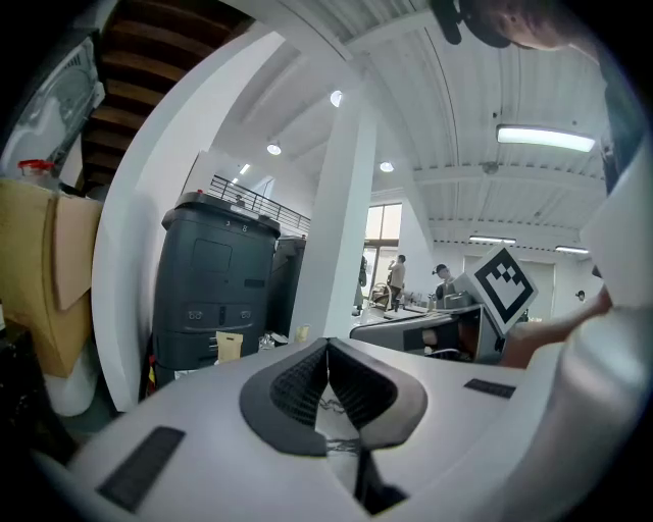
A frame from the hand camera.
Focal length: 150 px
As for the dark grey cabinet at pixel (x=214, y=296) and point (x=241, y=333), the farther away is point (x=241, y=333).
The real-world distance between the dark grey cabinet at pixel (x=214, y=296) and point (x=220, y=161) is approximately 5.65 meters.
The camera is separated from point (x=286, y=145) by 4.34 meters.
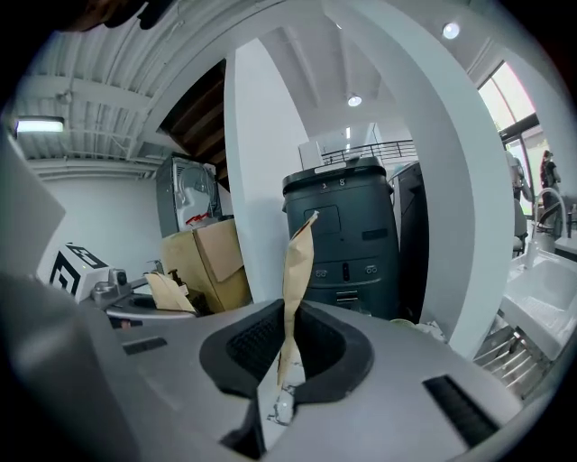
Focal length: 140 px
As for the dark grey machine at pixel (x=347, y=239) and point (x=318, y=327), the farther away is the dark grey machine at pixel (x=347, y=239).
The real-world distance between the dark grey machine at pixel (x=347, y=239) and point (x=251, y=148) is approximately 0.72 meters.
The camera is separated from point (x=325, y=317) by 0.07 meters.
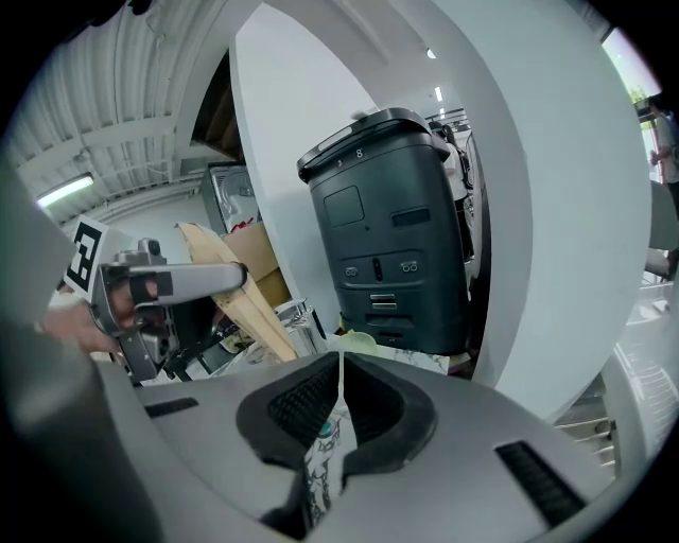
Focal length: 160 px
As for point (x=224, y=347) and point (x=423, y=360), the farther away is point (x=224, y=347).
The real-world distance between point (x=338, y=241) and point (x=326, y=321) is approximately 0.54 meters.
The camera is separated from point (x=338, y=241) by 0.62 meters.
